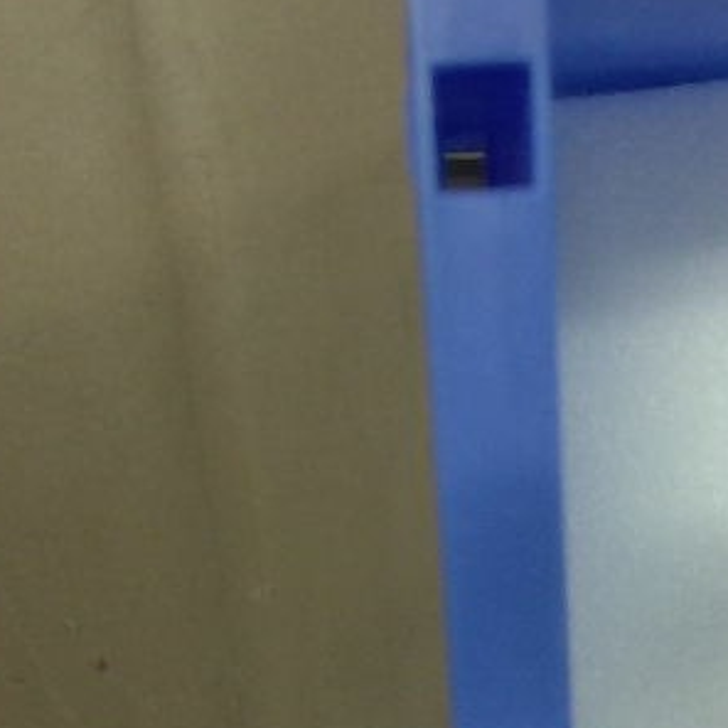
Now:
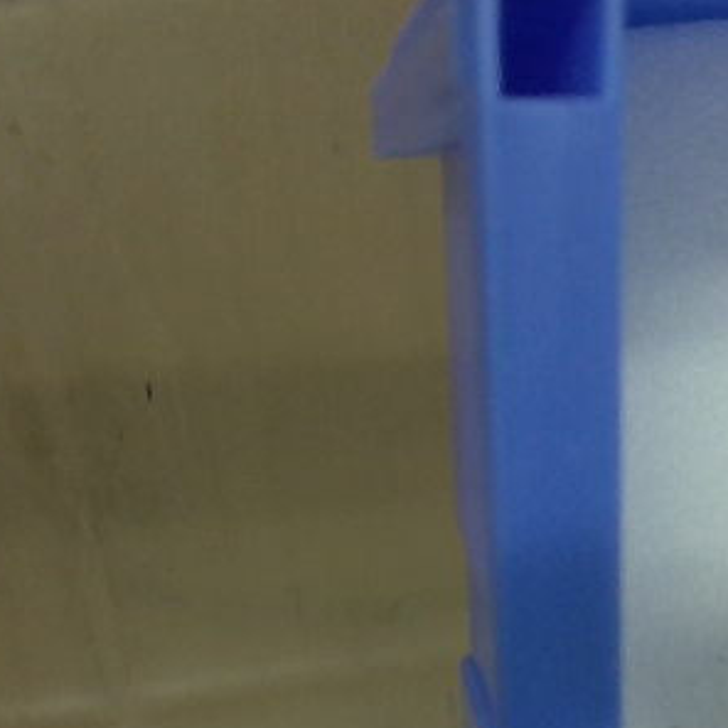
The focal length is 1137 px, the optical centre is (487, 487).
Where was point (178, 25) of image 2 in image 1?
out of view
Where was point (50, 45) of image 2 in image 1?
out of view
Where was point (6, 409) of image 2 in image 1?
out of view
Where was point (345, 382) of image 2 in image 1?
out of view
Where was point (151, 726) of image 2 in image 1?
out of view
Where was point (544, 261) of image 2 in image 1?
moved
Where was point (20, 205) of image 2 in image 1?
out of view
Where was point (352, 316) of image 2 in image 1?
out of view
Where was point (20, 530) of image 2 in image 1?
out of view
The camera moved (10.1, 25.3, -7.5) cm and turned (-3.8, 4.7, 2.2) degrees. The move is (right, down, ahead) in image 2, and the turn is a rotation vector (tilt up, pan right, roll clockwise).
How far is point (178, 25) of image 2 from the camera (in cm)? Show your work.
Match in image 1: out of view, so can't triangulate
Depth ~ 35.6 cm
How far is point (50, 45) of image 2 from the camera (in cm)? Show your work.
Match in image 1: out of view, so can't triangulate
Depth ~ 35.3 cm
